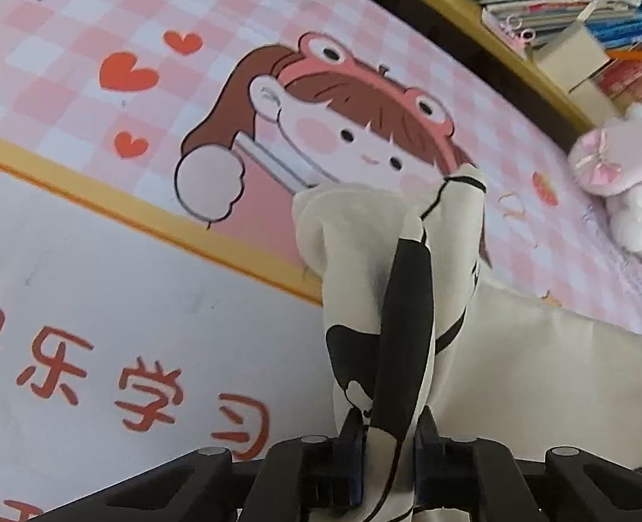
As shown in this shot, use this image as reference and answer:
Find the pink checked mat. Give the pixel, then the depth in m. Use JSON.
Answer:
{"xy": [47, 29], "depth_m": 0.206}

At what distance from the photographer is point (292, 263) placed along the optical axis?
0.713 ft

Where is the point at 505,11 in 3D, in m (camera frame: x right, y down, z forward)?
(0.196, -0.291, 0.449)

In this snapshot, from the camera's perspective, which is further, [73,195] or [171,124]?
[171,124]

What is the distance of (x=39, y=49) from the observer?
0.20 meters

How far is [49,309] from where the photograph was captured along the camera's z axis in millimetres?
152

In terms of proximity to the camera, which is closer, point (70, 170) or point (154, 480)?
point (154, 480)

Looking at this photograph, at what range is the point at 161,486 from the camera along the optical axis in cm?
7.9

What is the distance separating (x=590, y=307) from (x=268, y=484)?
0.36 meters

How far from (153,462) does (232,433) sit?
33mm

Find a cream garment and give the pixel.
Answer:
(549,375)

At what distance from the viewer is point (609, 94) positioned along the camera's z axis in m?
0.47

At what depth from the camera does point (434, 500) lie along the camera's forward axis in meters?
0.09

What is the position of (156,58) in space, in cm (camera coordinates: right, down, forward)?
(-9.5, -11.4, 23.5)

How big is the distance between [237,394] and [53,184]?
0.385ft

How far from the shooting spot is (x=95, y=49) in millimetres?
217

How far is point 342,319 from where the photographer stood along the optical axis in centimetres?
14.5

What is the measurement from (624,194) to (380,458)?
45.3cm

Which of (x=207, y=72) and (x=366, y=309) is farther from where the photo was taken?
(x=207, y=72)
